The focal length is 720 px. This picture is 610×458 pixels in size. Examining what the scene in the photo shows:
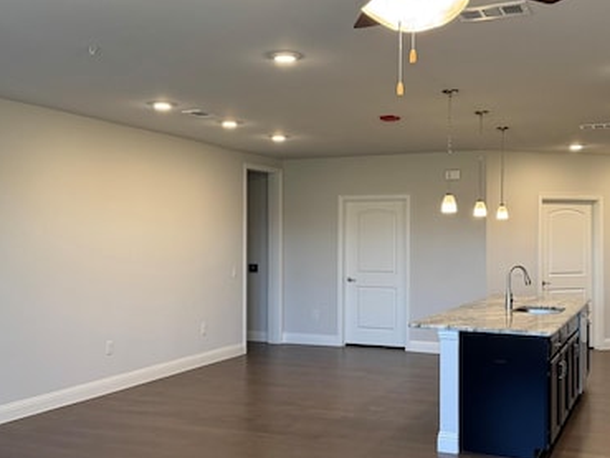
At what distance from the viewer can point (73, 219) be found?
6494 millimetres

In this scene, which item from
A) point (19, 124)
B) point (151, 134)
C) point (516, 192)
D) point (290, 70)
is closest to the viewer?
point (290, 70)

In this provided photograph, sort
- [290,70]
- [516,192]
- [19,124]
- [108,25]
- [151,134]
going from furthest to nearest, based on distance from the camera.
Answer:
[516,192]
[151,134]
[19,124]
[290,70]
[108,25]

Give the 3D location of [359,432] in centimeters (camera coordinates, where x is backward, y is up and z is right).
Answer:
(-543, -153, 41)

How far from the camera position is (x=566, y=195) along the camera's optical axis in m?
9.24

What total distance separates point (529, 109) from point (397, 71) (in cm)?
193

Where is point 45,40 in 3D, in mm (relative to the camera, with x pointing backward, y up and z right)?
(-4110, 1054, -1450)

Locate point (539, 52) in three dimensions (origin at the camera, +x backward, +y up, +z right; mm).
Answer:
(-4268, 1049, 1394)

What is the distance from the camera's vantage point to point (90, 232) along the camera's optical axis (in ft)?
21.9

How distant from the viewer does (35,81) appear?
5.17 m

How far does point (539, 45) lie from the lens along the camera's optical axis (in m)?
4.12

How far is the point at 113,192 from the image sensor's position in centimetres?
695

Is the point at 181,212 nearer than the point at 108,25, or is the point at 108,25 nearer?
the point at 108,25

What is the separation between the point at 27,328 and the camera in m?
6.03

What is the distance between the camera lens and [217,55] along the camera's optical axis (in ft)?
14.4

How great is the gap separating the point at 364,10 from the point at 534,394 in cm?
329

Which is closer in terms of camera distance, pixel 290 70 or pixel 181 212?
pixel 290 70

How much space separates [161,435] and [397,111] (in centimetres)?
328

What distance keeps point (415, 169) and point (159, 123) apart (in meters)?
3.68

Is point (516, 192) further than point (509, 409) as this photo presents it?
Yes

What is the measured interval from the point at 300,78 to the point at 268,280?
5.41m

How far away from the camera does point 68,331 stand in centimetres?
644

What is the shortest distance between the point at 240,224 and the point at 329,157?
1.61m
